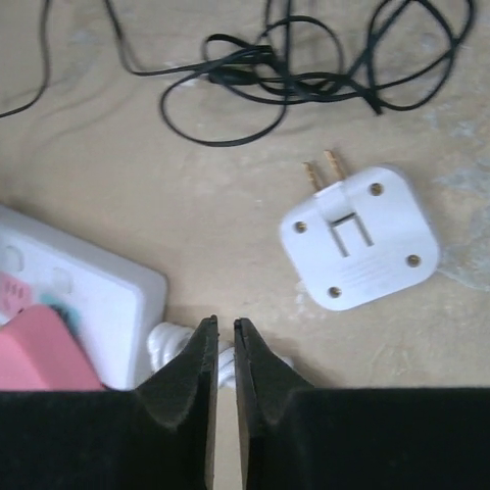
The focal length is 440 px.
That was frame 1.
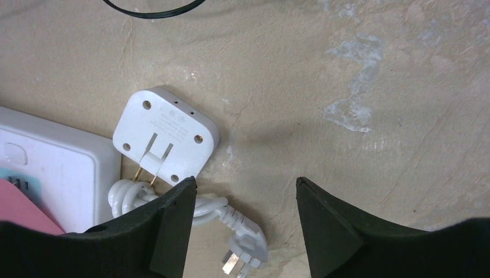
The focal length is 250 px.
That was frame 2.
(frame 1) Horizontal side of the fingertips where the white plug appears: right
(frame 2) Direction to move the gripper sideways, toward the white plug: left.
